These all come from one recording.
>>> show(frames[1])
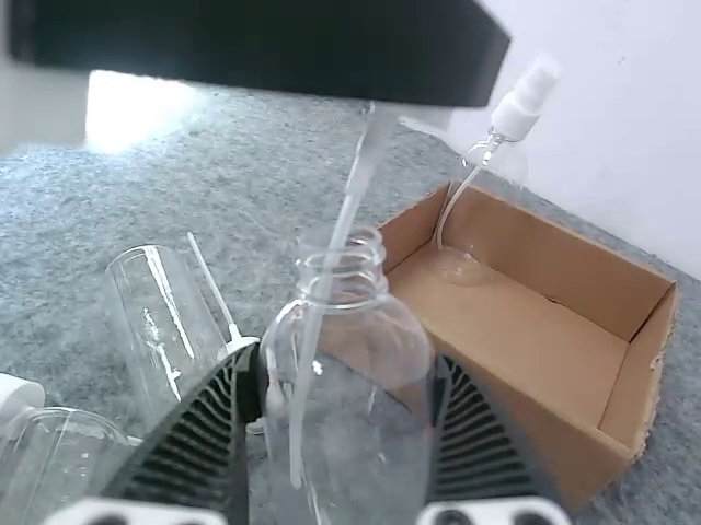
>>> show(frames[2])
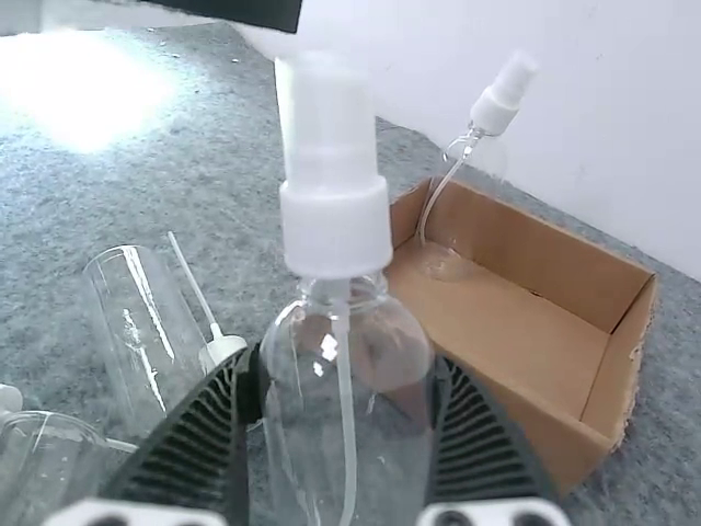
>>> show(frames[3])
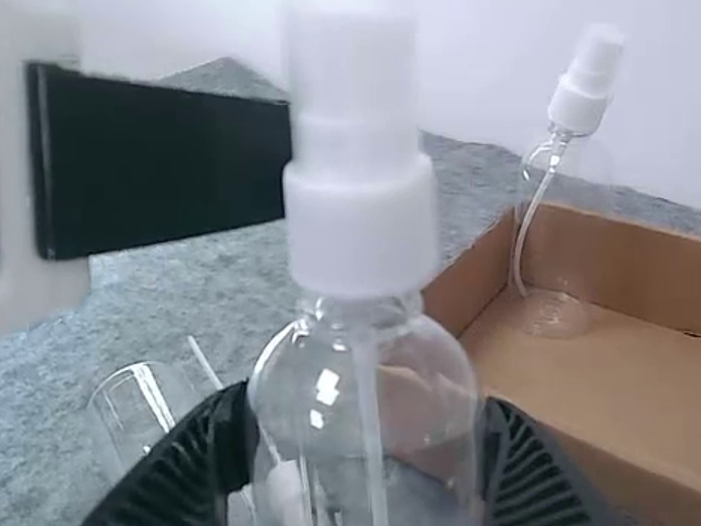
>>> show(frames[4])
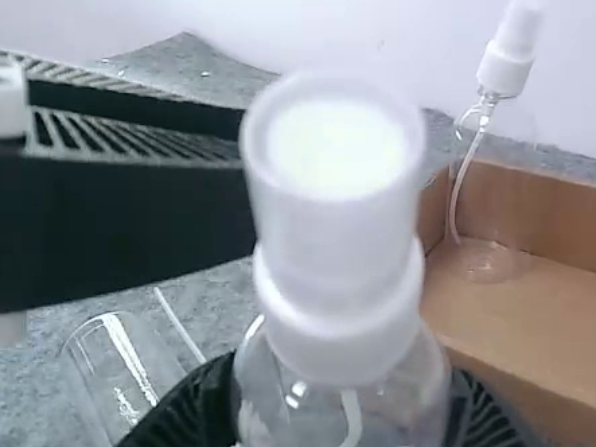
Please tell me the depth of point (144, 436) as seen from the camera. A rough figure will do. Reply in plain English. 10 centimetres from the camera.
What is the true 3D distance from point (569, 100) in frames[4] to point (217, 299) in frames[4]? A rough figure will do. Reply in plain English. Just about 34 centimetres.
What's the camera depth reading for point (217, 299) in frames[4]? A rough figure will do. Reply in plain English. 35 centimetres.
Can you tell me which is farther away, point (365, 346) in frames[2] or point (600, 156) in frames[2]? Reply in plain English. Point (600, 156) in frames[2] is the farther one.
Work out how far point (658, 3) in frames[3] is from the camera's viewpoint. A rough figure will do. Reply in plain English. Looks like 46 centimetres.
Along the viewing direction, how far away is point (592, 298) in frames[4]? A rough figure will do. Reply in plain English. 35 centimetres, roughly.
